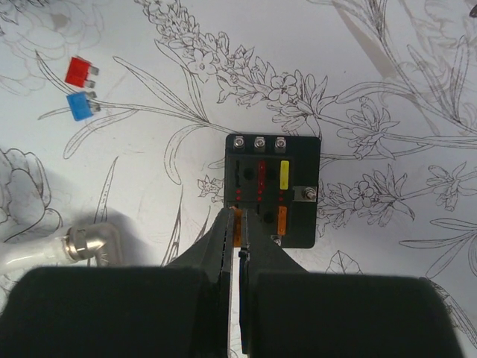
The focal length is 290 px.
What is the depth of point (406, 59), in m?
0.216
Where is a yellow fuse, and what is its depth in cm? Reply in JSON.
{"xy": [285, 164], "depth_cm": 19.5}
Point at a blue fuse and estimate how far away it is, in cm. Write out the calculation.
Pixel: (82, 108)
Edges: (80, 92), (88, 117)
Size in pixels = √((88 − 80)² + (117 − 92)²) = 26 px
Actual size ≈ 1.9 cm
Depth = focal length × actual size / size in pixels = 290 × 1.9 / 26 = 21.2 cm
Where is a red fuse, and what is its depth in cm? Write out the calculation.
Pixel: (80, 67)
Edges: (78, 86), (86, 61)
Size in pixels = √((86 − 78)² + (86 − 61)²) = 26 px
Actual size ≈ 1.9 cm
Depth = focal length × actual size / size in pixels = 290 × 1.9 / 26 = 21.2 cm
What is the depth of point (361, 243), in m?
0.231
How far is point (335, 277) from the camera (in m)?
0.034
